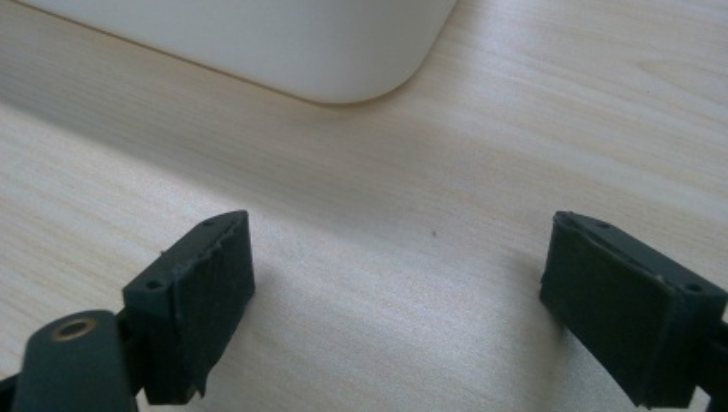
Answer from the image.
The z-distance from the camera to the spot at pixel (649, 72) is 14.2 centimetres.
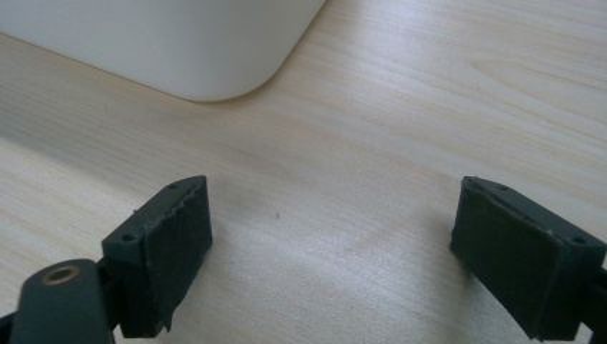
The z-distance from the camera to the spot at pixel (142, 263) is 5.9 centimetres.
